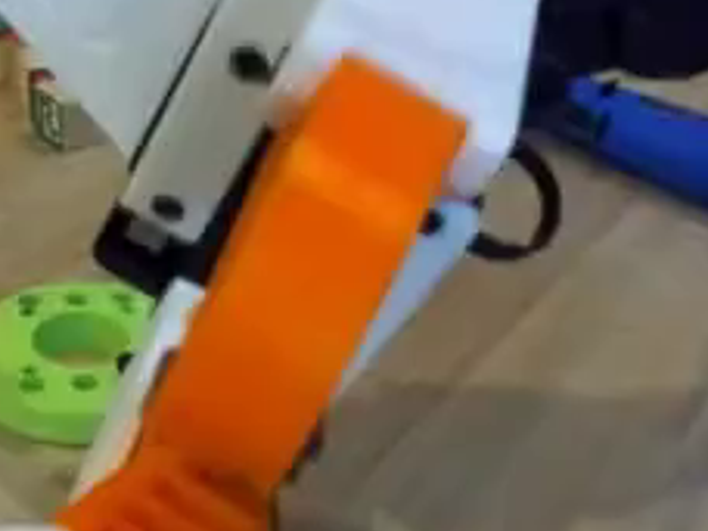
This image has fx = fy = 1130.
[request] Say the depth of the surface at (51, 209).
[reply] ~56.4 cm
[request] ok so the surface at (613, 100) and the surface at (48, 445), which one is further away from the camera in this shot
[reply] the surface at (613, 100)
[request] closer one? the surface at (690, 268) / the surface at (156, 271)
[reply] the surface at (156, 271)
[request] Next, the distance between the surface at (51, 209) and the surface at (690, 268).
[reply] ~32.7 cm
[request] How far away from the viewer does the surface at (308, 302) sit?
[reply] ~14.4 cm
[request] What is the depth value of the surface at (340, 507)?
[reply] ~40.5 cm
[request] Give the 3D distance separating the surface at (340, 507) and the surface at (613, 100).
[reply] ~36.3 cm
